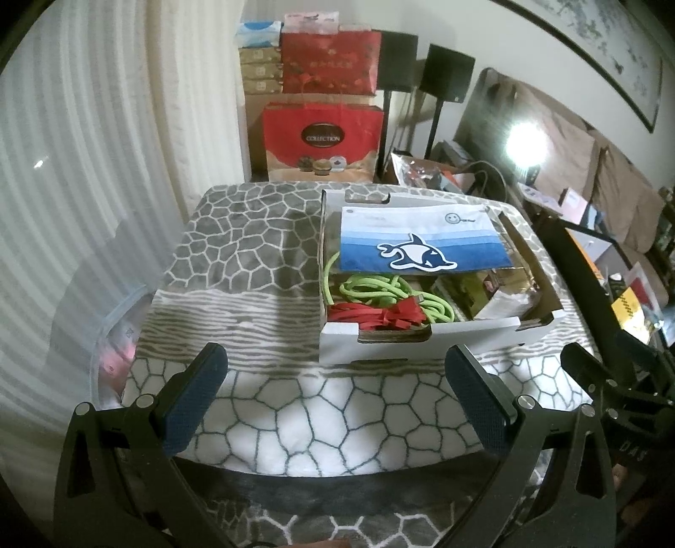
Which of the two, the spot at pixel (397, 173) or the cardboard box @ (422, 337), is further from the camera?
spot at pixel (397, 173)
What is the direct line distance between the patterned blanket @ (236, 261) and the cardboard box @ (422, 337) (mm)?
221
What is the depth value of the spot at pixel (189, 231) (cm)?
32.6
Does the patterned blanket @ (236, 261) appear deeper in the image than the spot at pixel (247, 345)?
yes
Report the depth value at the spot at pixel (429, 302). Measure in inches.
8.8
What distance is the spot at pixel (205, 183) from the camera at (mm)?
465
